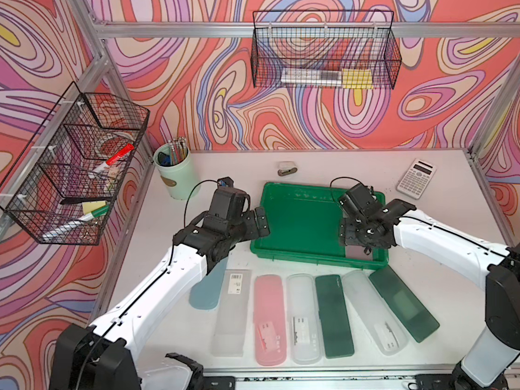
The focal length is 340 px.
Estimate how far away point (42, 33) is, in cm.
74.6
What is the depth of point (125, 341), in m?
0.420
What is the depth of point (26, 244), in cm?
70.8
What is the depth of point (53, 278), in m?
0.786
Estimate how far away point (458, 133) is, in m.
1.225
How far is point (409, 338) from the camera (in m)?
0.829
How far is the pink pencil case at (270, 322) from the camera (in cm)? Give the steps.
Edge pixels: (270, 275), (270, 368)
Physical size ≈ 22.2 cm
Size in pixels = 368 - 275 = 93 px
Distance from the camera = focal length · physical size / size in pixels = 340 · 22.2 / 93 = 81.2 cm
